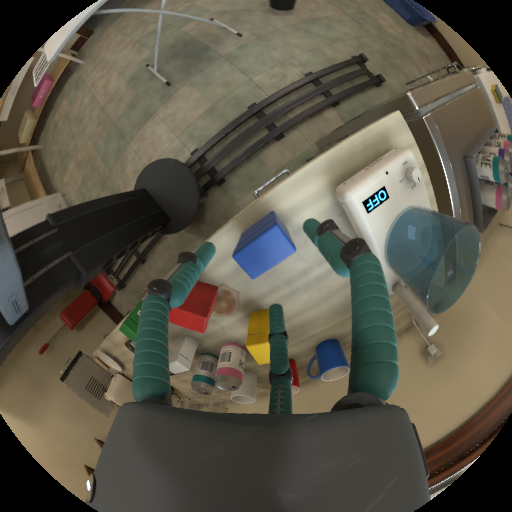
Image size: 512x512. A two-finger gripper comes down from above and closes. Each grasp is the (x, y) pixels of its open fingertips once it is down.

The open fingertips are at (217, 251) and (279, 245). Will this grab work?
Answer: No

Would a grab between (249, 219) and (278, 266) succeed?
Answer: Yes

